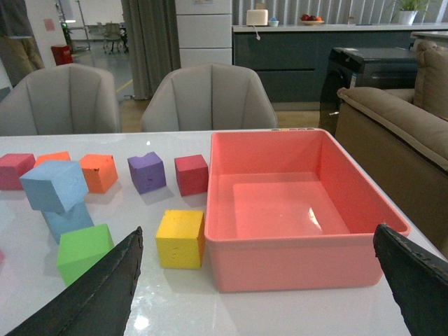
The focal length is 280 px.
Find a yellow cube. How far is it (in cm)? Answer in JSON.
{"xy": [179, 237], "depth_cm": 38.0}
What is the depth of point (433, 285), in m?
0.073
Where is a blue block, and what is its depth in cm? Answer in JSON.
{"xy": [54, 185], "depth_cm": 39.6}
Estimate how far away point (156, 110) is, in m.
1.002
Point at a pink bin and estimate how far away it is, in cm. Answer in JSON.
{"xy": [296, 211], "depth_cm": 52.3}
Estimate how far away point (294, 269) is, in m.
0.348
